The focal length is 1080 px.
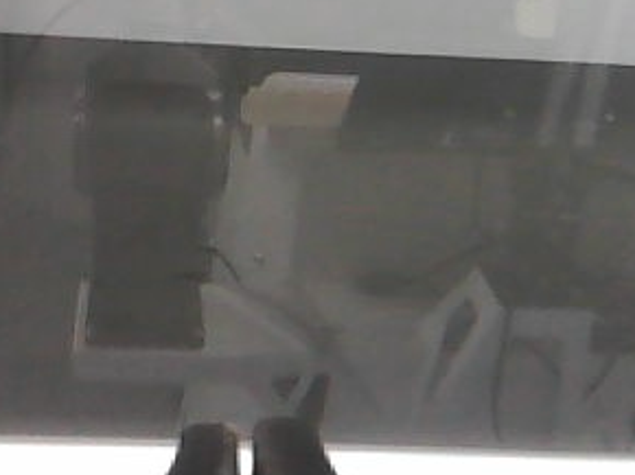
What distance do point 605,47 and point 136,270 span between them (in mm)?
558

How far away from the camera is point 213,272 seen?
0.54m

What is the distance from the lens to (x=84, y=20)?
0.89m

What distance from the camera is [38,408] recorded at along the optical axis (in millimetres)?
467

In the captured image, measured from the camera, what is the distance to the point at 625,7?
2.955ft

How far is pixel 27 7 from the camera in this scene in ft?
2.88

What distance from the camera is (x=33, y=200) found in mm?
600

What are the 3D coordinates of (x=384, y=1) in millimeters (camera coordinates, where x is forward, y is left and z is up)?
(890, -54, 195)

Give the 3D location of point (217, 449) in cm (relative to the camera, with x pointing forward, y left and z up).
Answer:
(10.8, 1.0, -2.1)

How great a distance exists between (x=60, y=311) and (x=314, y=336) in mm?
130

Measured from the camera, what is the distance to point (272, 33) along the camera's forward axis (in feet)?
3.00

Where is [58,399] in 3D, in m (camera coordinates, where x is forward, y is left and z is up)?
(0.474, 0.116, -0.072)

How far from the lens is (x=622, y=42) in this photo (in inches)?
37.99

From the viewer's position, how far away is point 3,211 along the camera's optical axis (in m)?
0.61
